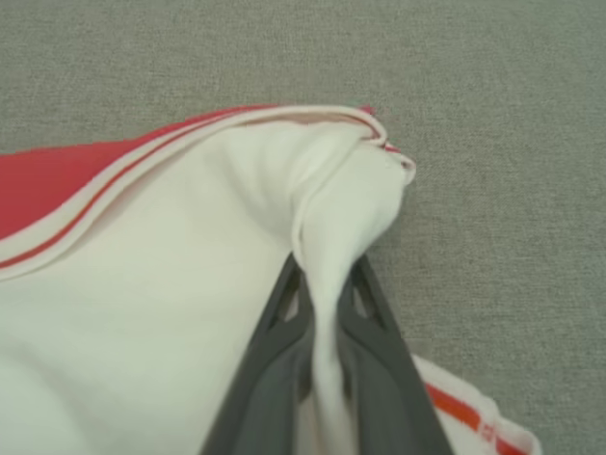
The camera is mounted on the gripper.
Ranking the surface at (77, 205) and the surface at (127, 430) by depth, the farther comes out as the surface at (77, 205).
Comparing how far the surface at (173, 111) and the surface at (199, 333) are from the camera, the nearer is the surface at (199, 333).
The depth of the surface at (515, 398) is 154mm.
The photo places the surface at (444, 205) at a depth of 190mm.
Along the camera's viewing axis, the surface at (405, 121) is 213mm out.
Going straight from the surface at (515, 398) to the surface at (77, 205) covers 165mm.
